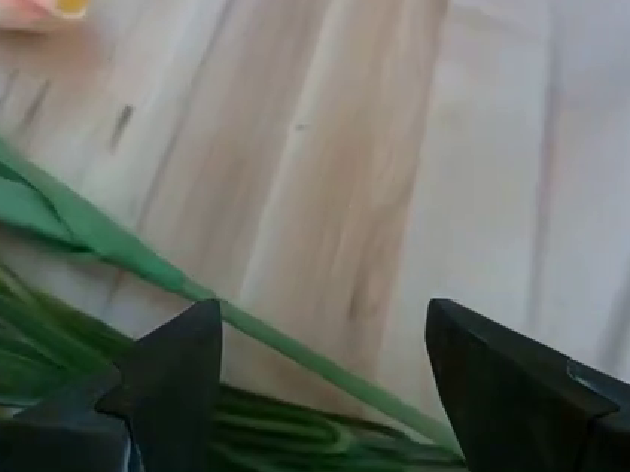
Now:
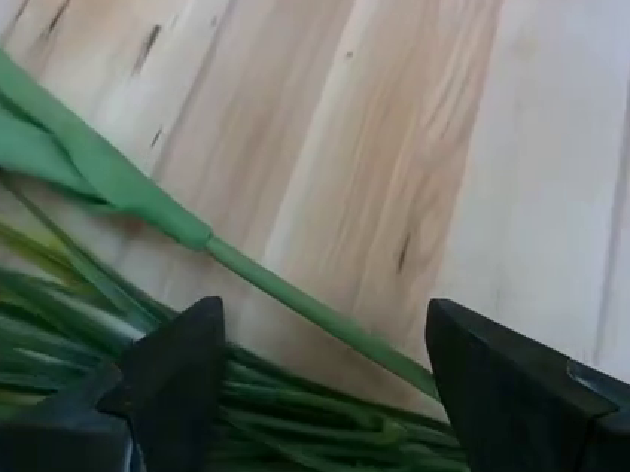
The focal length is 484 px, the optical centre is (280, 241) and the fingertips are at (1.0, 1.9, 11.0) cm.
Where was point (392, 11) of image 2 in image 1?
[338, 86]
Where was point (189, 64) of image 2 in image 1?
[160, 138]
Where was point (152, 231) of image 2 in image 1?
[132, 279]
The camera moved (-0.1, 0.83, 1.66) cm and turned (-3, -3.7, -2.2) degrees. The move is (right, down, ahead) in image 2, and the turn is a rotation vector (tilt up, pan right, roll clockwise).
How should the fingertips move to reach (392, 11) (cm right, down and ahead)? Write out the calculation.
Same point in image 1: (338, 86)
Lens distortion: small
Corrected for the turn = (338, 86) rotated by (3, 3.7, 2.2) degrees = (378, 59)
Disparity in y = 59 - 11 = 48 px
Pixels from centre = 59 - 241 = -182 px
Depth = (focal length * move down - pixels from centre * move ahead) / disparity = (484 * 0.83 - (-182) * 1.66) / 48 = (401.72 - (-302.12)) / 48 = 703.84 / 48 = 14.7 cm
Right of the camera = (x - centre x) * depth / focal length = (392 - 280) * 14.7 / 484 = 3.4 cm
Down from the camera = (y - centre y) * depth / focal length = (11 - 241) * 14.7 / 484 = -7.0 cm
Offset = (right, down, depth) - fingertips = (3.4, -7.0, 14.7) - (1.0, 1.9, 11.0) = (2.4, -8.9, 3.7) cm
Is that point where the fingertips would close? no
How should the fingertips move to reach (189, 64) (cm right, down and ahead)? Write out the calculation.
Same point in image 1: (160, 138)
Lens distortion: small
Corrected for the turn = (160, 138) rotated by (3, 3.7, 2.2) degrees = (196, 109)
Disparity in y = 109 - 64 = 45 px
Pixels from centre = 109 - 241 = -132 px
Depth = (focal length * move down - pixels from centre * move ahead) / disparity = (484 * 0.83 - (-132) * 1.66) / 45 = (401.72 - (-219.12)) / 45 = 620.84 / 45 = 13.8 cm
Right of the camera = (x - centre x) * depth / focal length = (189 - 280) * 13.8 / 484 = -2.6 cm
Down from the camera = (y - centre y) * depth / focal length = (64 - 241) * 13.8 / 484 = -5.0 cm
Offset = (right, down, depth) - fingertips = (-2.6, -5.0, 13.8) - (1.0, 1.9, 11.0) = (-3.6, -6.9, 2.8) cm
Is that point where the fingertips would close? no
